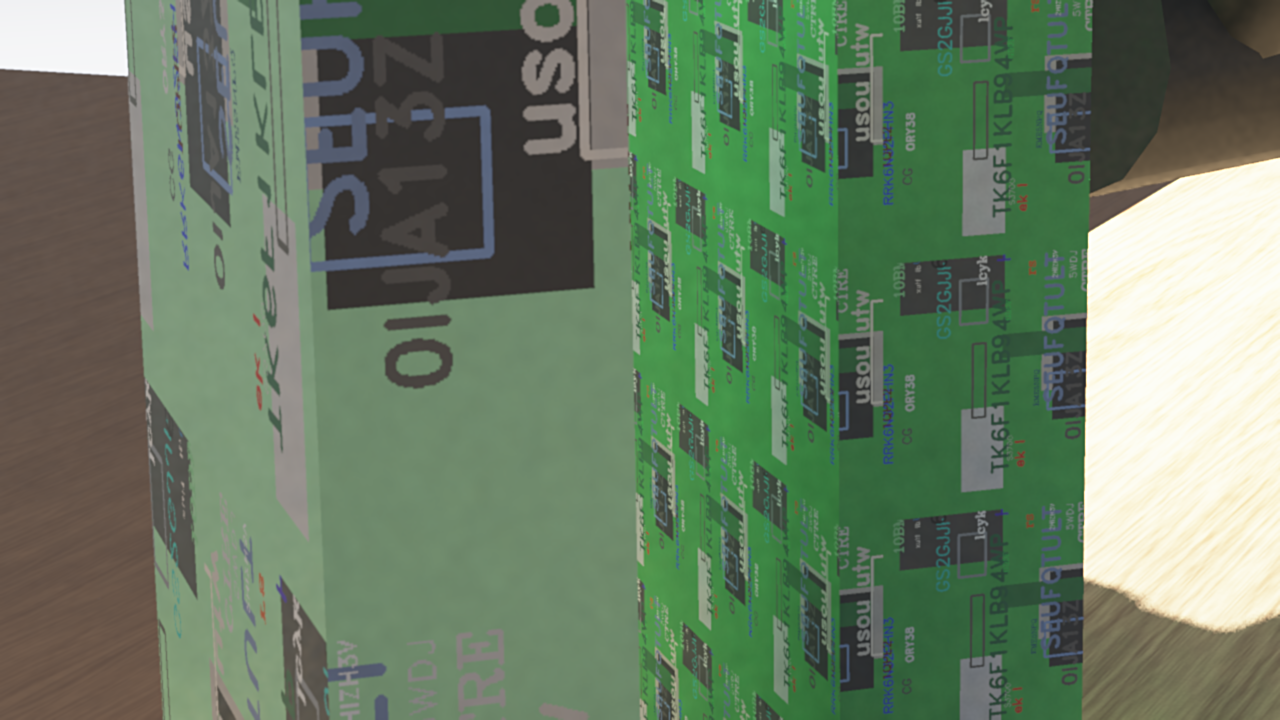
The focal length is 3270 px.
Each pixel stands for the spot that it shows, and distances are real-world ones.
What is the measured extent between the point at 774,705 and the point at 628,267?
0.642 ft

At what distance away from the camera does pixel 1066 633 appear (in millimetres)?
672

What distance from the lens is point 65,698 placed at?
2827mm

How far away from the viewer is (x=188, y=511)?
2.172 feet

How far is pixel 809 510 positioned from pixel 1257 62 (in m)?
0.275

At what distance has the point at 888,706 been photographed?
664 millimetres

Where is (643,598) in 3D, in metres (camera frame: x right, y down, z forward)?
(0.001, 0.058, 0.793)

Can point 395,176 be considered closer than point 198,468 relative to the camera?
Yes

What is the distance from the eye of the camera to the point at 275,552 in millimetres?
567

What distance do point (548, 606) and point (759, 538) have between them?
0.168m

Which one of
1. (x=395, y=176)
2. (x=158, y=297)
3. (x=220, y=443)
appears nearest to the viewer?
(x=395, y=176)

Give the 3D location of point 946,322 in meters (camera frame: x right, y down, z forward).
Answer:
(0.061, -0.007, 0.649)

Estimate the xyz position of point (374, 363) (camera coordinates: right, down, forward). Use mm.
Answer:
(-42, 1, 521)

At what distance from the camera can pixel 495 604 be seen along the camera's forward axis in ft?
1.758

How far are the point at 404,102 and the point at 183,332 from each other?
149mm

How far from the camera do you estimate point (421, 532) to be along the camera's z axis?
52.9 cm

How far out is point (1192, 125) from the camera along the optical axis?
0.874 metres

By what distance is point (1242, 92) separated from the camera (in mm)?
883

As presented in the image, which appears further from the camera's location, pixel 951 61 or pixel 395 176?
pixel 951 61

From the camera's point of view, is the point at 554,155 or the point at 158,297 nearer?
the point at 554,155

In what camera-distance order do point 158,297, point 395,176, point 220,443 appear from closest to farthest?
point 395,176
point 220,443
point 158,297

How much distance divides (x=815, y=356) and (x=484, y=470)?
14.1 centimetres

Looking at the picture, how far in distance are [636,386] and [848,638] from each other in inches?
5.56
